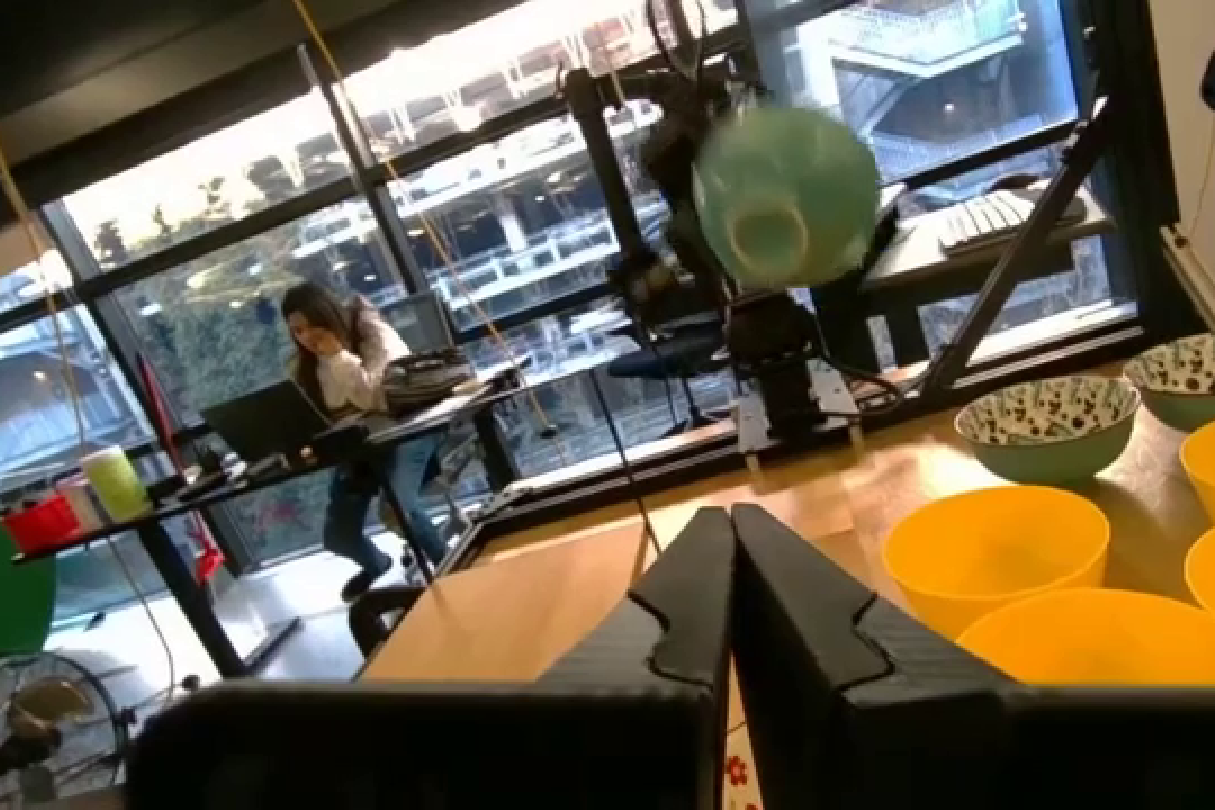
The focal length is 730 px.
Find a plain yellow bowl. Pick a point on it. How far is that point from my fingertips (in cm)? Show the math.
Where the fingertips would meet: pixel (733, 539), depth: about 11.0 cm
Plain yellow bowl: pixel (1002, 543), depth: about 43.0 cm
Ahead = object depth - fingertip depth = 43.0 - 11.0 = 32.0 cm
Right of the fingertips: about 18.9 cm
Down from the fingertips: about 5.9 cm
Total distance = sqrt(ahead^2 + right^2 + down^2) = sqrt(32.0^2 + 18.9^2 + 5.9^2) = 37.6 cm
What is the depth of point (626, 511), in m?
0.739
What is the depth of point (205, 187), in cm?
308.5
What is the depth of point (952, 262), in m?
1.026
